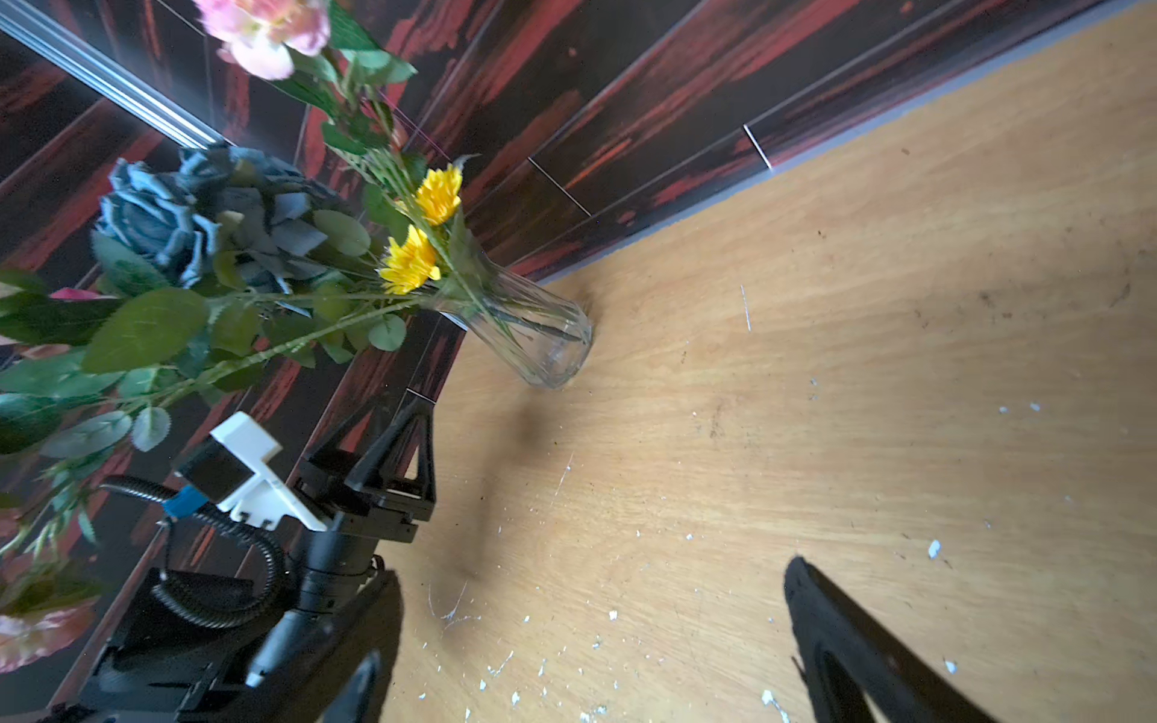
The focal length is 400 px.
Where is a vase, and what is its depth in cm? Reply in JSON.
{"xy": [536, 327], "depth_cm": 45.3}
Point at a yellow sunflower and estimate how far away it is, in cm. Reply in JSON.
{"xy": [411, 262], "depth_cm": 38.4}
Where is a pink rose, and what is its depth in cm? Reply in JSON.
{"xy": [259, 26], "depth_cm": 22.6}
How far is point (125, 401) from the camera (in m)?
0.287
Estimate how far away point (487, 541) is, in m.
0.458
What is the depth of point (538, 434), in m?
0.483
